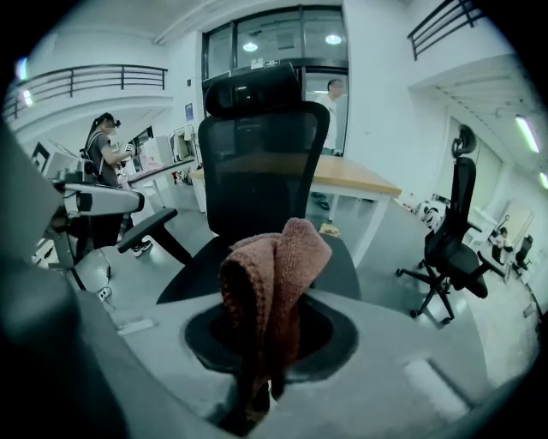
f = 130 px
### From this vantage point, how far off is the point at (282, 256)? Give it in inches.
Around 3.1 in.

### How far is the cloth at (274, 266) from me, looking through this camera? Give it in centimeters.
About 7.7 cm.

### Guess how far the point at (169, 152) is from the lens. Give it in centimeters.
Approximately 294.3 cm.

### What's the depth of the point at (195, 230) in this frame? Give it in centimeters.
The point at (195, 230) sits about 140.5 cm away.

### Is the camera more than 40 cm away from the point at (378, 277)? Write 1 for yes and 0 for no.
1

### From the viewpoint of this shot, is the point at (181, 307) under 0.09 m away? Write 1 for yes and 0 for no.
1

